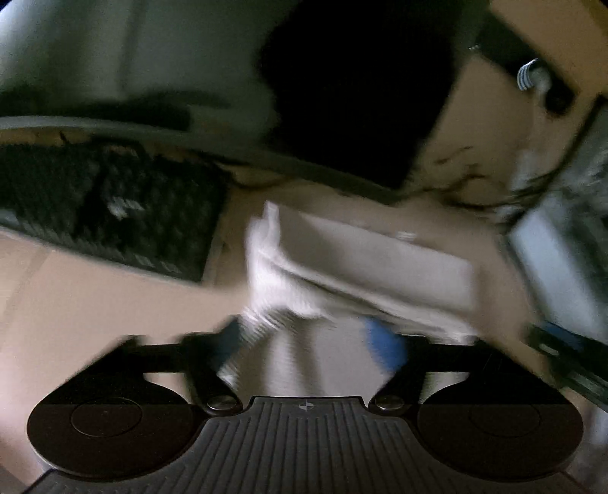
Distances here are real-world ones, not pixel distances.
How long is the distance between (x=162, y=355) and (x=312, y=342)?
18.4 centimetres

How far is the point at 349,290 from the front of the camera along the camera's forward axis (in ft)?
0.90

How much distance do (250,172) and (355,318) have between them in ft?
0.80

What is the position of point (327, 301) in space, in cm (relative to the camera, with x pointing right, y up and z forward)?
(2.1, -4.4, 24.9)

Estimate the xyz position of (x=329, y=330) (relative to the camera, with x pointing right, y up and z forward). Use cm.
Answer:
(2.5, -7.6, 26.4)

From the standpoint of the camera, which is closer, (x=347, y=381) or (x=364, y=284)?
(x=347, y=381)

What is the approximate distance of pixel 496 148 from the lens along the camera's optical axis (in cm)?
41.6

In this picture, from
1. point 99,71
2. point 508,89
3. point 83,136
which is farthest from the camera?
point 508,89

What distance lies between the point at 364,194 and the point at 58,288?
32.2 cm

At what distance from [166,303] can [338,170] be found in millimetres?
200

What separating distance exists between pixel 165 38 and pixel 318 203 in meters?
0.28

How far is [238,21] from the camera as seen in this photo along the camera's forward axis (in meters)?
0.17

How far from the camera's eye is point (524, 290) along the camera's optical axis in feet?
1.40

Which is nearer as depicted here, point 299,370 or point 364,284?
point 299,370

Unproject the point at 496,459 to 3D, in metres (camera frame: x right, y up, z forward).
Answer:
(0.038, -0.041, 0.035)

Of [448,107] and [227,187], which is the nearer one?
[227,187]

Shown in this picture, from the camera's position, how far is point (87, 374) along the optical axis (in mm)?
61

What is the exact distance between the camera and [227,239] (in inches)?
12.05

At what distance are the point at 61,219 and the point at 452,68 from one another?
39.7 cm

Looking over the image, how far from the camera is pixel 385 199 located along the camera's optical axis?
27.7 centimetres

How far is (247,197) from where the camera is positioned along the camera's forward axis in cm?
35.8

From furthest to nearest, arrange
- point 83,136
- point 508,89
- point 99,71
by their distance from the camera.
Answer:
point 508,89 > point 83,136 > point 99,71

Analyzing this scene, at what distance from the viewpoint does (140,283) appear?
0.24 meters
